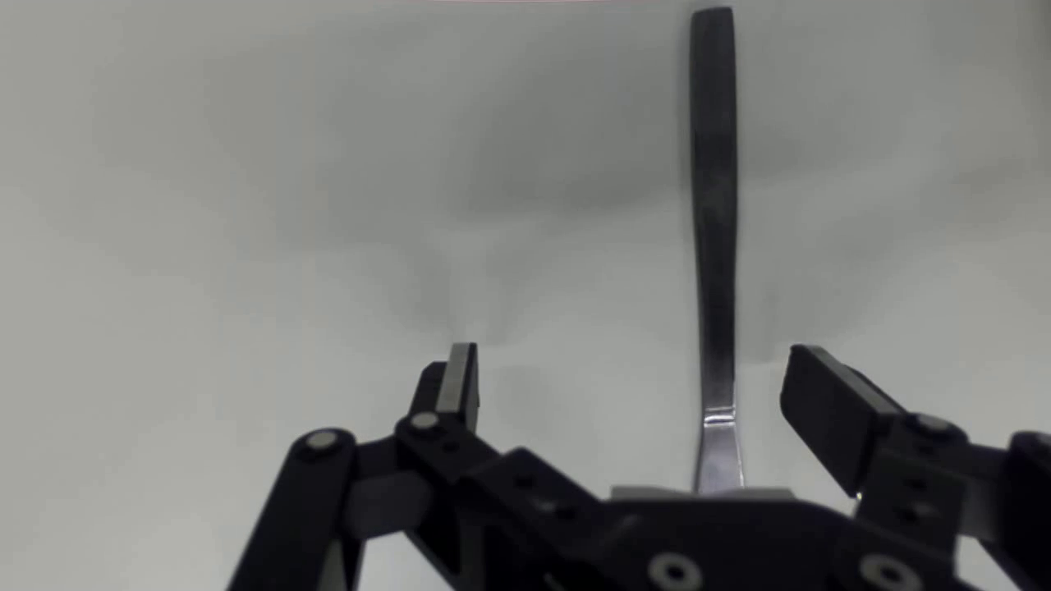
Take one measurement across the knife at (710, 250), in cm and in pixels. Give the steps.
Real span ≈ 1.2 cm
Edges: (694, 251), (735, 250)
Span in the image = √((735 − 694)² + (251 − 250)²) = 41 px
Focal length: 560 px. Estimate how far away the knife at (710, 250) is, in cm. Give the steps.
Distance = focal length × real span / span in the image = 560 × 1.2 / 41 = 16.4 cm
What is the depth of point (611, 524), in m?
0.080
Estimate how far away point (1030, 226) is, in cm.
15.6
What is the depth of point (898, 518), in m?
0.082
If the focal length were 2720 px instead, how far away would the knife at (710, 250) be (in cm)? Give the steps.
Distance = focal length × real span / span in the image = 2720 × 1.2 / 41 = 79.6 cm
